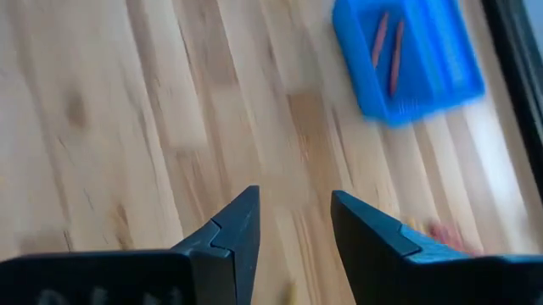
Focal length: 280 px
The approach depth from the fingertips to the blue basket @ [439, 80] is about 21.2 cm.
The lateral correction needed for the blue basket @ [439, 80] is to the right.
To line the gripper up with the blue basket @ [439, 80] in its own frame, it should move 16.6 cm to the right and 2.5 cm up.
